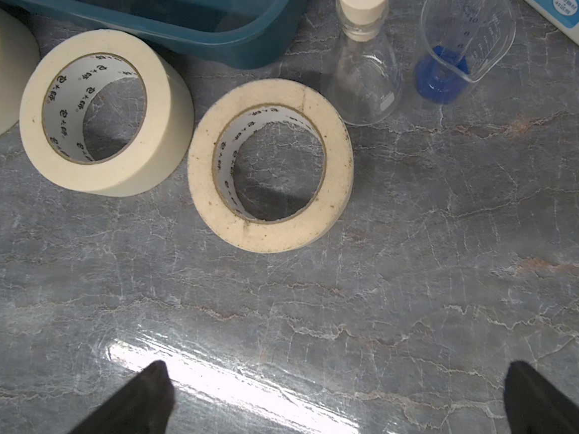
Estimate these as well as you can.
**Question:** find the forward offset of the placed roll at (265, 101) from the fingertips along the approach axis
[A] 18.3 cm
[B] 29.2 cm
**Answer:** [A]

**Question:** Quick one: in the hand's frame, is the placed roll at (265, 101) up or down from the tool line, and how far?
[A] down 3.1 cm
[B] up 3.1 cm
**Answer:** [B]

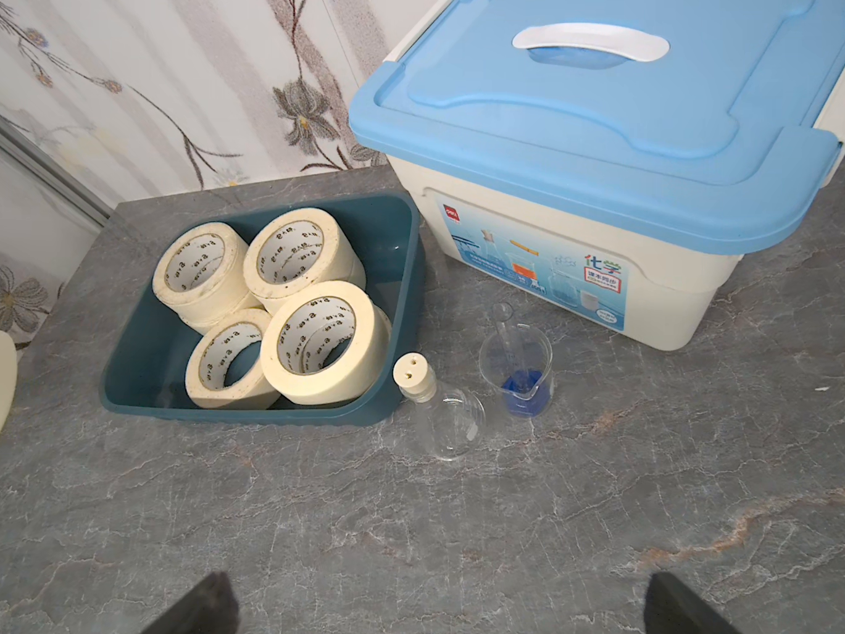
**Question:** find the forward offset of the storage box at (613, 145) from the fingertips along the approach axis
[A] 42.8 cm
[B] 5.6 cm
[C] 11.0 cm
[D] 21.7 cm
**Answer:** [D]

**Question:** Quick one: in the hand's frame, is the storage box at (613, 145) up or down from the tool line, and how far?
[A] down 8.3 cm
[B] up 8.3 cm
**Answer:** [B]

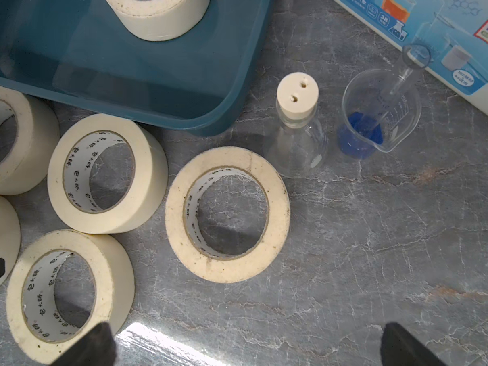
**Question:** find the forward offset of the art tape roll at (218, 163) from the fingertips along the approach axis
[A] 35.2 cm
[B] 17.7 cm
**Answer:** [B]

